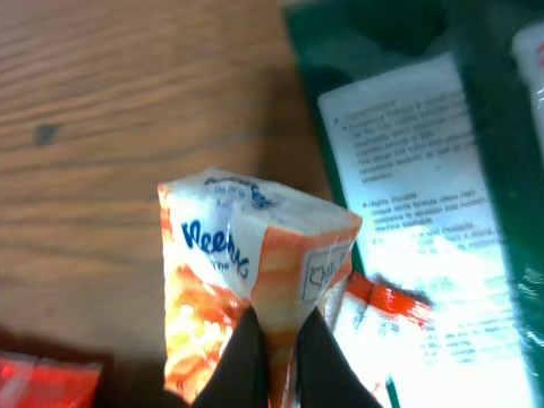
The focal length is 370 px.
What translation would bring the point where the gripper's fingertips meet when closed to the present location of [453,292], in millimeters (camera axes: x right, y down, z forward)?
(68, -1, 43)

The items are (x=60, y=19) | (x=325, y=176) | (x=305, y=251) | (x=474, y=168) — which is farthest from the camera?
(x=60, y=19)

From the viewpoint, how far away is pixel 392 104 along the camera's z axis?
0.135 meters

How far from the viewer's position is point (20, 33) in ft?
0.604

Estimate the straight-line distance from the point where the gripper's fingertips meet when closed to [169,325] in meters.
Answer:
0.032

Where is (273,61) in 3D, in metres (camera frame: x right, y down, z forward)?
(0.001, -0.060, 0.155)

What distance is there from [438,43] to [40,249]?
0.215m

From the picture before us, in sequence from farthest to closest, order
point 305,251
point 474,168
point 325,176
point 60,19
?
point 60,19 > point 325,176 > point 474,168 > point 305,251

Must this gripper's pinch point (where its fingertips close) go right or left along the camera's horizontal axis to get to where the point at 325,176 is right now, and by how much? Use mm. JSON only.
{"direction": "right", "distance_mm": 23}

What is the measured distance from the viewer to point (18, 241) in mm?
203

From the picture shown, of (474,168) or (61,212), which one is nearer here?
(474,168)

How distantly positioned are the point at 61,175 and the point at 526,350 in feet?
0.726

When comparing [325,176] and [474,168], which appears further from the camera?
[325,176]

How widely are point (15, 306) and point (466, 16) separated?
263 millimetres

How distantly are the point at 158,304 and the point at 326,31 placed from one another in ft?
0.490

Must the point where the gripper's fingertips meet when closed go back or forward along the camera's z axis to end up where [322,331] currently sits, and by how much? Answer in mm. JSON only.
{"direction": "back", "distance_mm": 17}

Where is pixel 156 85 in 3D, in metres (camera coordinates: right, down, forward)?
(-0.053, -0.055, 0.170)

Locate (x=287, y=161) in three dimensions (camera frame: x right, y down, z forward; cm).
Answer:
(0.7, -1.8, 16.0)

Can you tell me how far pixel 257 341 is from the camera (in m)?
0.075

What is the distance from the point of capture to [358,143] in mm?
143

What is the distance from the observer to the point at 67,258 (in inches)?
7.74

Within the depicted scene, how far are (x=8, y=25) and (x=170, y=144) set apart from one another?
0.355ft

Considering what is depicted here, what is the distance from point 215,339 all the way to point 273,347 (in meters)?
0.025

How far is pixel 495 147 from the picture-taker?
0.126m

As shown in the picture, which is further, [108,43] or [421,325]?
[108,43]

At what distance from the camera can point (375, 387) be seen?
154mm

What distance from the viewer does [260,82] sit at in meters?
0.158
